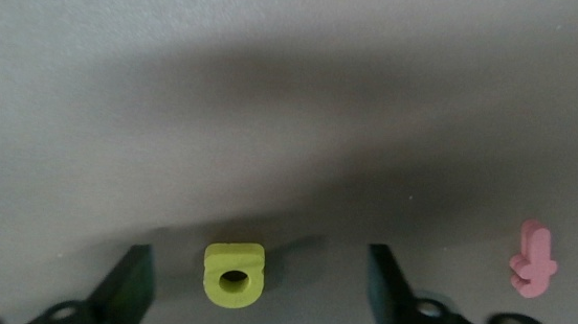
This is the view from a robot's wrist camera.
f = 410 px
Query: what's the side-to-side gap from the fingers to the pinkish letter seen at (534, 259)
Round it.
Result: 12 cm right
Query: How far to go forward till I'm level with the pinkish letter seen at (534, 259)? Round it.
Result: ~1 cm
